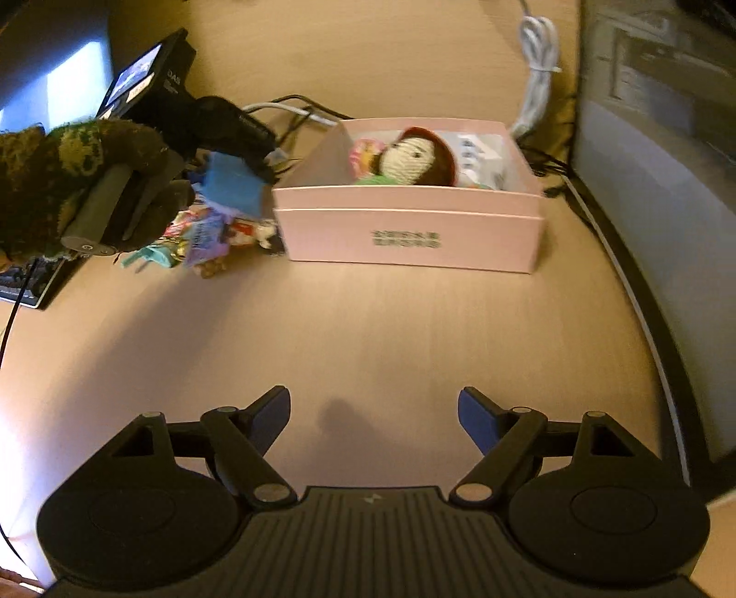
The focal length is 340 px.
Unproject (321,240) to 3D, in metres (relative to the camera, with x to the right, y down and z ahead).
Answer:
(-0.038, -0.058, 0.265)

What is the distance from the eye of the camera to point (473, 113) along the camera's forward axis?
0.359 meters

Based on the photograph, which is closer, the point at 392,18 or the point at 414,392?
the point at 414,392

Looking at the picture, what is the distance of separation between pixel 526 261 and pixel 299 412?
18.6 cm

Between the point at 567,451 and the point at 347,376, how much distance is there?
0.452 ft

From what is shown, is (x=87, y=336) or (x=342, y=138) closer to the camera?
(x=87, y=336)

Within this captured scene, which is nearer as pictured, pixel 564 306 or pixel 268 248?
pixel 564 306

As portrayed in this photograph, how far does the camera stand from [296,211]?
253 mm

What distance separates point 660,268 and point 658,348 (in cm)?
5.1

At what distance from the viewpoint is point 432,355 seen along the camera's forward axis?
0.203m

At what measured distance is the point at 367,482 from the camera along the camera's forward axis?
0.507 feet

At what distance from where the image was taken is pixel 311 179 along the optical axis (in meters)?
0.282

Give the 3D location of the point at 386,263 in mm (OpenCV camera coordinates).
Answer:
(12, -40, 269)

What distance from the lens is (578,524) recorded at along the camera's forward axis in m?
0.044

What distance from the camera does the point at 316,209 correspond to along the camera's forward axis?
249 millimetres

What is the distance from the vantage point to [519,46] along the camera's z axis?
28.0cm

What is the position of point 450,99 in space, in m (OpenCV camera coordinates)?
(0.095, -0.259, 0.353)

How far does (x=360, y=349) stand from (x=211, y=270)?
0.164 metres

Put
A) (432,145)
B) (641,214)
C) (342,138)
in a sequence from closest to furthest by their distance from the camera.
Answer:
1. (641,214)
2. (432,145)
3. (342,138)

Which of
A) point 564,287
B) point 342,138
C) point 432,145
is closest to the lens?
point 564,287

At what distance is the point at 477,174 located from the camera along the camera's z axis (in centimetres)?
30.3

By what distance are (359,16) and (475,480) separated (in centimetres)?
44.9

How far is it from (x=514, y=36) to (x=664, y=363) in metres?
0.364
